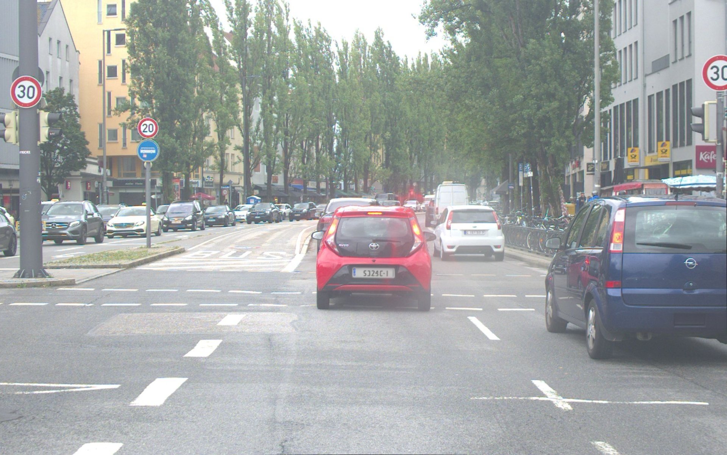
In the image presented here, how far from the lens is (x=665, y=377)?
11.4 meters

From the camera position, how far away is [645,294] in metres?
11.6

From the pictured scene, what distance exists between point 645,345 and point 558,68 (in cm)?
5056

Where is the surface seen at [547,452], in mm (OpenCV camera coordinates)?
(1155, 1408, 8034)

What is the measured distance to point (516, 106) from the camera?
67.7 m

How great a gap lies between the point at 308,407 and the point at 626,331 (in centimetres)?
358

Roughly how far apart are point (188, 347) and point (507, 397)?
176 inches

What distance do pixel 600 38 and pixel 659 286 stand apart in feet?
172

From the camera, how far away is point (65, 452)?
7.86m

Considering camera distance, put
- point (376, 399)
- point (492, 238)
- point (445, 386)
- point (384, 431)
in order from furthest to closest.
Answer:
point (492, 238) > point (445, 386) > point (376, 399) > point (384, 431)

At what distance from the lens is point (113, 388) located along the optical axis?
10.5m

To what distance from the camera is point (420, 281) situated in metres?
17.5

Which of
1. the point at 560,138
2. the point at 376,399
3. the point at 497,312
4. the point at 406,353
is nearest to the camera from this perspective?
the point at 376,399

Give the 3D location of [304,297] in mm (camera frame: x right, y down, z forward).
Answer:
(-868, 1136, 19957)

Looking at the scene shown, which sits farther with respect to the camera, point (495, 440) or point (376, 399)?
point (376, 399)

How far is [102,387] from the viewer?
10633mm

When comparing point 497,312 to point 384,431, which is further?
point 497,312

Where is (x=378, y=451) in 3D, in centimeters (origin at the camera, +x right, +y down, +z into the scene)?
(11, 140, 800)

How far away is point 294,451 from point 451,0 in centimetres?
5967

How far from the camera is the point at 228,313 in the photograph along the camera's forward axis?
17.1 m

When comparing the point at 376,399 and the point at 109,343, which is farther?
the point at 109,343

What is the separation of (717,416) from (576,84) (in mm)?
53562

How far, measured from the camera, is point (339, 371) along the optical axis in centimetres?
1164
